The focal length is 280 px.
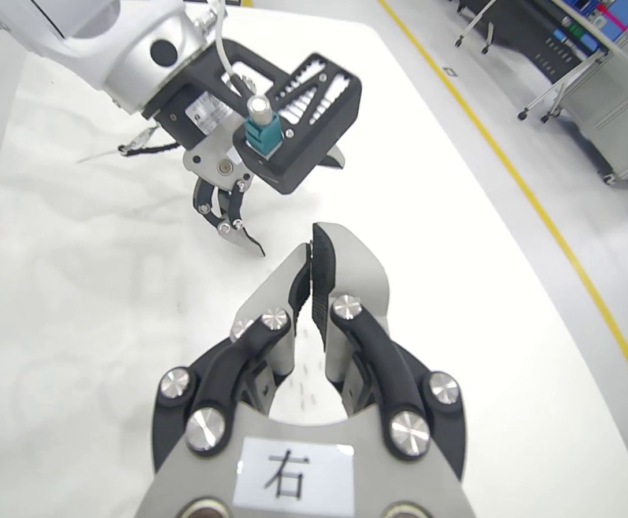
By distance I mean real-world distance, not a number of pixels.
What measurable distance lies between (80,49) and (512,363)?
44.1 cm

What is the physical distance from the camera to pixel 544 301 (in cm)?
35.4

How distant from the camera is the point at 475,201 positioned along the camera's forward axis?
39.7cm

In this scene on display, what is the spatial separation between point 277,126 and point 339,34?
52.5 cm

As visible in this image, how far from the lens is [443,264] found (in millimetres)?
332

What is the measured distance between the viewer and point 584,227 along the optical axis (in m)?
1.851

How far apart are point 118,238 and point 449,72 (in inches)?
115.19

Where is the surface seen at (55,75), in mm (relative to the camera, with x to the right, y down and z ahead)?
(-333, -235, 299)

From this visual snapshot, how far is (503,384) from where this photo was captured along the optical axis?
28.8 cm

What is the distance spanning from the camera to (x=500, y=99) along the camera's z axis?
2.327 metres

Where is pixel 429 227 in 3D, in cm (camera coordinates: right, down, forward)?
(14.6, -4.0, 35.1)

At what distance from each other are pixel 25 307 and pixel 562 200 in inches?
104.24

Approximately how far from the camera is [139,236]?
0.821 feet

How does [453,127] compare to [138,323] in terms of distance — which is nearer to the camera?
[138,323]

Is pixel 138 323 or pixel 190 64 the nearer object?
pixel 190 64

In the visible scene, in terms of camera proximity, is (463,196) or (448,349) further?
(463,196)

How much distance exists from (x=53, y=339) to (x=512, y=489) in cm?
40.9

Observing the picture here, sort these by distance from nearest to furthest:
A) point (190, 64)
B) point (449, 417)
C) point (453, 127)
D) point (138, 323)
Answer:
point (449, 417)
point (190, 64)
point (138, 323)
point (453, 127)

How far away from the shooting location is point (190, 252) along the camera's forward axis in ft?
0.842

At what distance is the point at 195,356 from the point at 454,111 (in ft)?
8.017

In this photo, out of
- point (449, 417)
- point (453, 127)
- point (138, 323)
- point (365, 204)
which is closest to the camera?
point (449, 417)

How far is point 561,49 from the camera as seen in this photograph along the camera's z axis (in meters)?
2.054

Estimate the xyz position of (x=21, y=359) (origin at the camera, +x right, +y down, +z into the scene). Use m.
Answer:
(-0.223, 0.079, 0.188)
